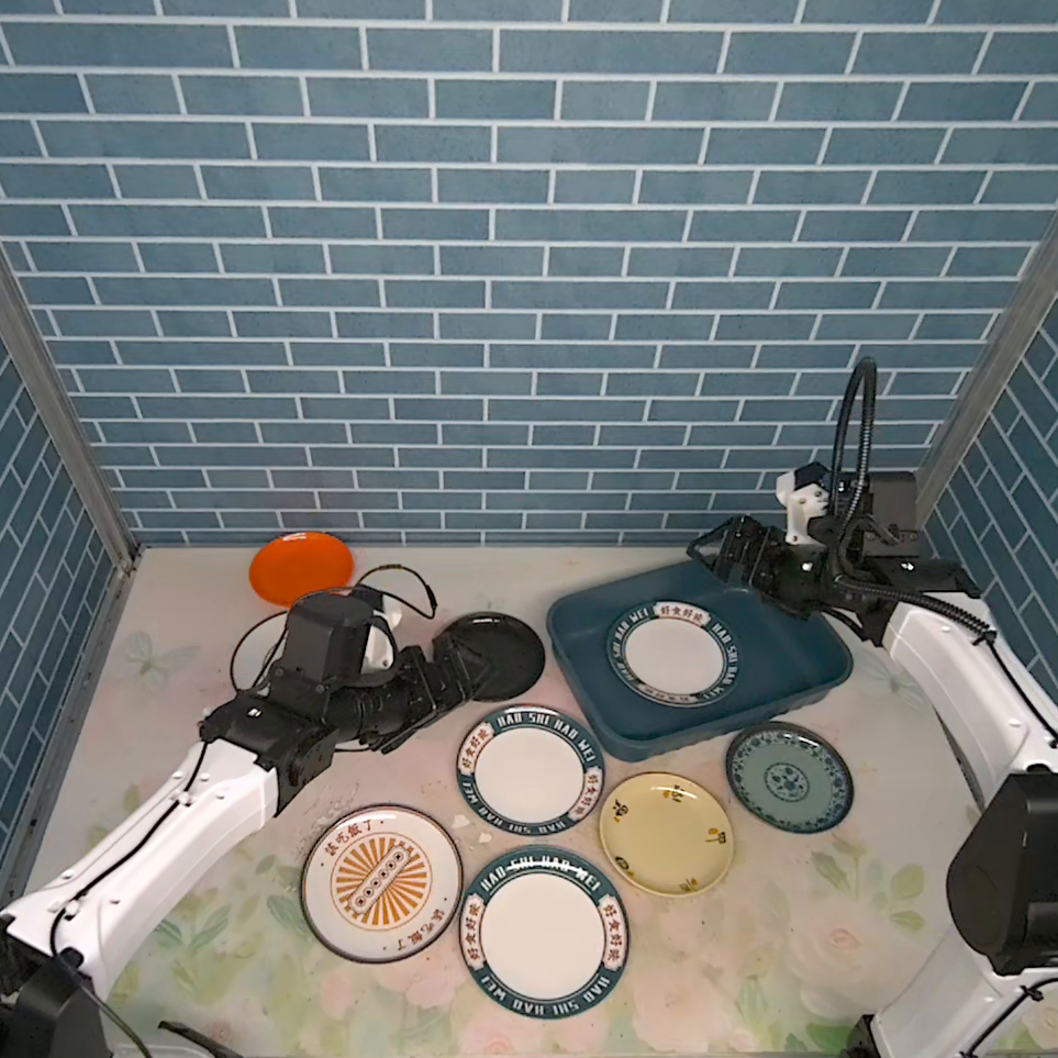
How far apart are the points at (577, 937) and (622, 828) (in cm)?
14.2
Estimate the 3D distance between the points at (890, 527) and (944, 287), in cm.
46.5
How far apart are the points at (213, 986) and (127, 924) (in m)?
0.432
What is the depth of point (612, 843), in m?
0.929
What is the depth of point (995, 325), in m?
1.001
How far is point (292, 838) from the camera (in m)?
0.945
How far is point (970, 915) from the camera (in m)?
0.516
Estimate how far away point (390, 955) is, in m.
0.843
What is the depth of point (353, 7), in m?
0.755
